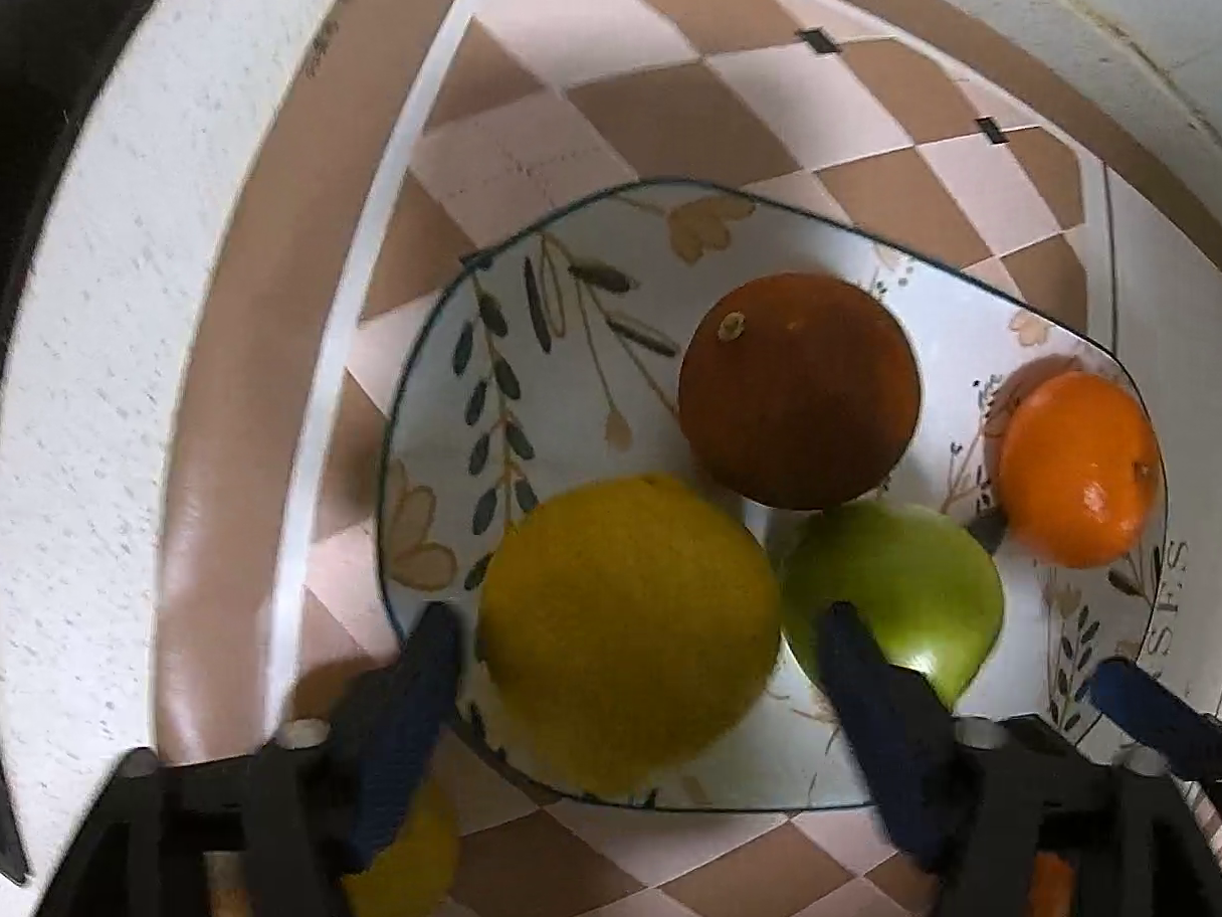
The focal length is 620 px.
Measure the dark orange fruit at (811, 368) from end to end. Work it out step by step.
Physical span ≈ 5.2 cm
Endpoints: (747, 498), (854, 283)
Span in the image = sqrt((854 - 747)^2 + (498 - 283)^2) = 240 px
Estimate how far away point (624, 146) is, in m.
0.169
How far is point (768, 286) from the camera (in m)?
0.124
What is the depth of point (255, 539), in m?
0.147
